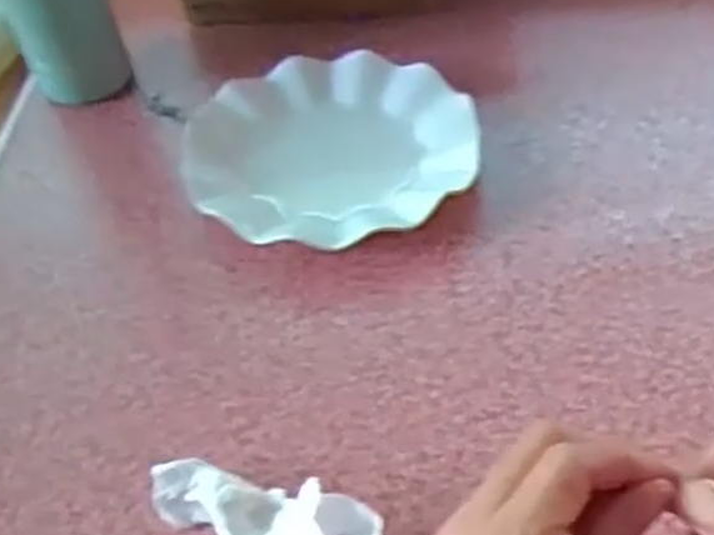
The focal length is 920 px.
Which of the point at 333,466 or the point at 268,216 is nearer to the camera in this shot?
the point at 333,466

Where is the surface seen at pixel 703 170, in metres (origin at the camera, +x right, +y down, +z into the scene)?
(0.220, -0.062, 0.570)

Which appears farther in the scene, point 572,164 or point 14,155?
point 14,155

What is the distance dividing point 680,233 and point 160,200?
1.044 ft

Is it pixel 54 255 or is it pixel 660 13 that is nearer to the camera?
pixel 54 255

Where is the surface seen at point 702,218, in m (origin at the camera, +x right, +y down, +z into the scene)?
(0.208, -0.030, 0.541)

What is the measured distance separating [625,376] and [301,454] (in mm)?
172

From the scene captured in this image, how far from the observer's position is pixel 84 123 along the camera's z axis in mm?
664

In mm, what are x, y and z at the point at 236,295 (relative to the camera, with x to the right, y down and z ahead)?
(-67, 16, 533)

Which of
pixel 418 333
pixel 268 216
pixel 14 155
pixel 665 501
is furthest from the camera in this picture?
pixel 14 155

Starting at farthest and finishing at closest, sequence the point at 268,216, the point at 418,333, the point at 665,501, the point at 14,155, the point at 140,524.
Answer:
the point at 14,155
the point at 268,216
the point at 418,333
the point at 140,524
the point at 665,501

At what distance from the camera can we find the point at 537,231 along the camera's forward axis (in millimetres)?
547

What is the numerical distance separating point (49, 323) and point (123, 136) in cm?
16.1

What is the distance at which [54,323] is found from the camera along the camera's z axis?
541 mm

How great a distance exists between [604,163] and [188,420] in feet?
1.00

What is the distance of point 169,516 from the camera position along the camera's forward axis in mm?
437

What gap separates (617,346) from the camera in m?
0.48

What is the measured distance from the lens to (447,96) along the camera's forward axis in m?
0.62

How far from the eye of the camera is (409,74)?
630 millimetres

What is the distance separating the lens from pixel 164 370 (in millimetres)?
503

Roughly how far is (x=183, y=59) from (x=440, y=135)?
0.24 metres

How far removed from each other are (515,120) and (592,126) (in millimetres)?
51

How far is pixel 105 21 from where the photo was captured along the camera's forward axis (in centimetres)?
65.0
